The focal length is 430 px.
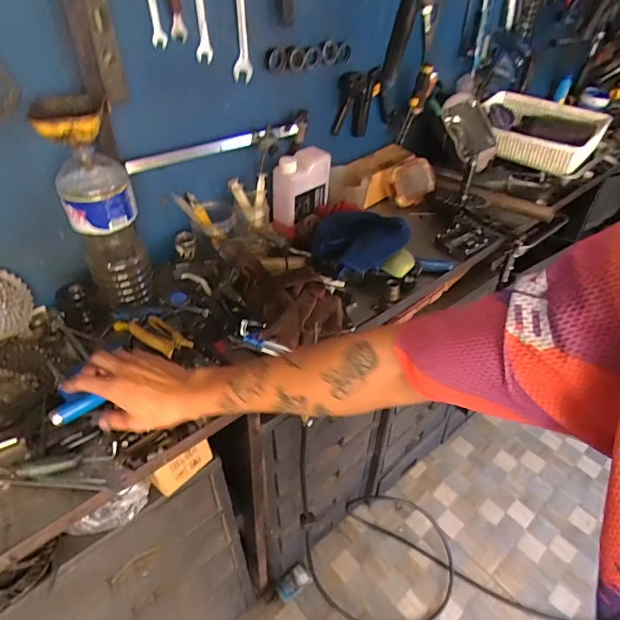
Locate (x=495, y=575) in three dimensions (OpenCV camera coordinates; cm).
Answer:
(54.4, 77.7, 127.0)

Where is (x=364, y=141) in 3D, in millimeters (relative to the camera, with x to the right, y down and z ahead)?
(138, -428, 1099)

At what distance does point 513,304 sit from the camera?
0.963 feet

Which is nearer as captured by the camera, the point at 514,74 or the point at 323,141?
the point at 323,141

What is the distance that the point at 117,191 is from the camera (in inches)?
25.61

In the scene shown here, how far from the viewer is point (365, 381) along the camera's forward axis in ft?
1.363

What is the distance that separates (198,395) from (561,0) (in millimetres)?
1783

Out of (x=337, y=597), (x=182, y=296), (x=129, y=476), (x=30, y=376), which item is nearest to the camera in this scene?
(x=129, y=476)

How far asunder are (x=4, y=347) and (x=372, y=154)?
0.917 m

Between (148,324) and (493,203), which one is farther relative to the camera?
(493,203)

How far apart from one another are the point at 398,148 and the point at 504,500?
1.202 m

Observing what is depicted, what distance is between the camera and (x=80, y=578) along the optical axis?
635 millimetres

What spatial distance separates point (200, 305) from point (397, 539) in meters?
1.034

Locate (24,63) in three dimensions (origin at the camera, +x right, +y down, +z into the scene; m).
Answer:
(-0.397, -0.343, 0.603)

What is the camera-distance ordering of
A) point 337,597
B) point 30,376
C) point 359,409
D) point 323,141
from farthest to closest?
point 337,597
point 323,141
point 30,376
point 359,409

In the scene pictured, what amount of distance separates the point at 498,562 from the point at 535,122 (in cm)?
129.4

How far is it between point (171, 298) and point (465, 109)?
2.945 feet

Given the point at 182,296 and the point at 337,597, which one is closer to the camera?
the point at 182,296

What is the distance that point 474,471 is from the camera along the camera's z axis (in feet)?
4.958

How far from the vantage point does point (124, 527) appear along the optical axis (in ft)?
2.073

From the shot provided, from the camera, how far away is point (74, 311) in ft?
2.523

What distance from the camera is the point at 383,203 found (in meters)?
1.135

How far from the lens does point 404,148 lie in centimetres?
117.1
